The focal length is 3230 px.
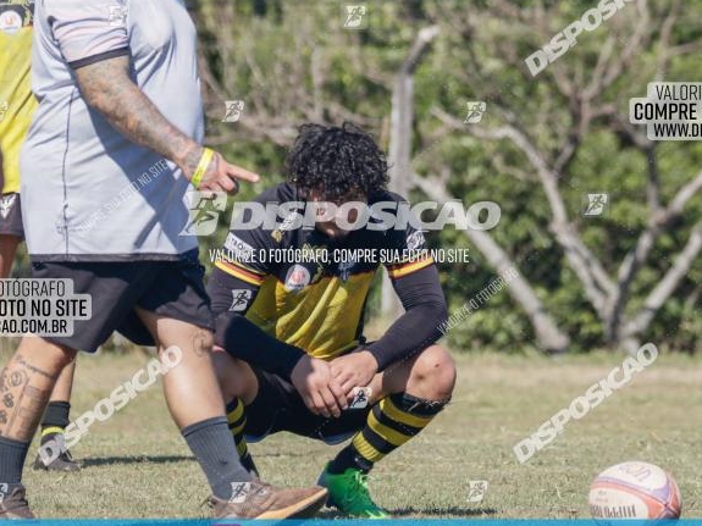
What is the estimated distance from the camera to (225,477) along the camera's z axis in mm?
10022

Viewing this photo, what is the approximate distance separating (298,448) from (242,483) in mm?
7369

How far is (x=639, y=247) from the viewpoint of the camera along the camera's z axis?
28.4m

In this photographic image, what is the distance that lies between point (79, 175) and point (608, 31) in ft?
63.0

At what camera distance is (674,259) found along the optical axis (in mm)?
29060

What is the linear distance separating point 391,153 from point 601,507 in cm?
1701

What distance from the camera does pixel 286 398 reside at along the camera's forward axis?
41.5ft

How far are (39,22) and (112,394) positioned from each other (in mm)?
12226

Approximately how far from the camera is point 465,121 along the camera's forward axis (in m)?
28.9

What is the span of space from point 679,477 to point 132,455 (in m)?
3.23

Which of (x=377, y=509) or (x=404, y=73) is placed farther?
(x=404, y=73)

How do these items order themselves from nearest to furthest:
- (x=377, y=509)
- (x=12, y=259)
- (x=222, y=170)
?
(x=222, y=170), (x=377, y=509), (x=12, y=259)

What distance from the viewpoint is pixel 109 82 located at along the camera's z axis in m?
9.61

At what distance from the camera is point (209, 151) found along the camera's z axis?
9147 millimetres

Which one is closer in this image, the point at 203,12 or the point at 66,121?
the point at 66,121

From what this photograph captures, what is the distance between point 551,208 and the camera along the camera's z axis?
28.9 meters

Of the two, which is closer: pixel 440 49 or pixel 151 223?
pixel 151 223

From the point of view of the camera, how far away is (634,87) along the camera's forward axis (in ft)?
95.0

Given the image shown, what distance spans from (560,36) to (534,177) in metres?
1.32

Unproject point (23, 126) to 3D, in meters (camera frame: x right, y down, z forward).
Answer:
(-1.54, -0.64, 15.25)

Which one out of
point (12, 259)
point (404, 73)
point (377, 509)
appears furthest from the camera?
point (404, 73)

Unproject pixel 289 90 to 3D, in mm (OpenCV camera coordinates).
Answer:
(-551, -1554, 29177)

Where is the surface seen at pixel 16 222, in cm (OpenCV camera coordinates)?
(-154, -18, 1484)
